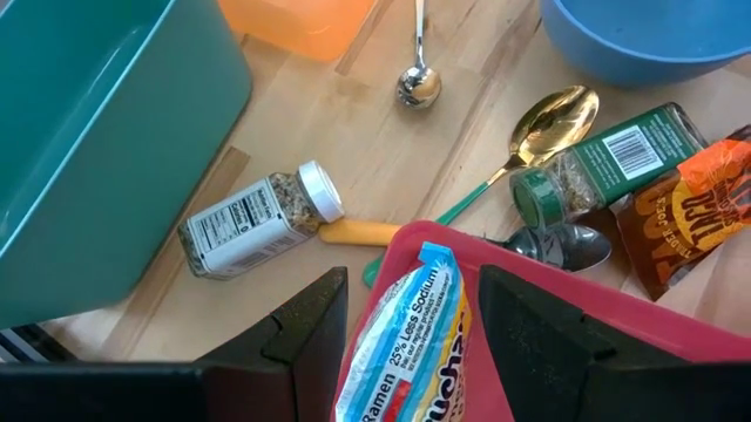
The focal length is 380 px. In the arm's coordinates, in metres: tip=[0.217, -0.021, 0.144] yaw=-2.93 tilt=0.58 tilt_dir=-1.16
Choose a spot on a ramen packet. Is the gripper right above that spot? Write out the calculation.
Ramen packet: at (404, 340)
Spot straight below the gripper: (419, 286)
Error right in the picture: about -0.007 m
Error up in the picture: about -0.022 m
Picture right, in the arm's axes = (cos(yaw), sin(yaw)) = (cos(-2.93), sin(-2.93)) = (-0.978, -0.210)
Picture up, in the arm's axes = (-sin(yaw), cos(yaw)) = (0.210, -0.978)
Move = error right * picture right + error up * picture up = -0.007 * (-0.978, -0.210) + (-0.022) * (0.210, -0.978) = (0.002, 0.023) m
Target = tip + move = (0.217, -0.021) + (0.002, 0.023) = (0.219, 0.002) m
Distance to move = sqrt(0.002^2 + 0.023^2) = 0.023 m
Lined up (within 0.02 m)? 0.023 >= 0.02, so no
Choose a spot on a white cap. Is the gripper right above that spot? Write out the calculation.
White cap: at (320, 192)
Spot straight below the gripper: (419, 286)
Error right in the picture: about -0.065 m
Error up in the picture: about 0.063 m
Picture right, in the arm's axes = (cos(yaw), sin(yaw)) = (cos(-2.93), sin(-2.93)) = (-0.978, -0.210)
Picture up, in the arm's axes = (-sin(yaw), cos(yaw)) = (0.210, -0.978)
Move = error right * picture right + error up * picture up = -0.065 * (-0.978, -0.210) + 0.063 * (0.210, -0.978) = (0.077, -0.048) m
Target = tip + move = (0.217, -0.021) + (0.077, -0.048) = (0.294, -0.069) m
Distance to move = sqrt(0.077^2 + (-0.048)^2) = 0.091 m
Lined up (within 0.02 m)? 0.091 >= 0.02, so no
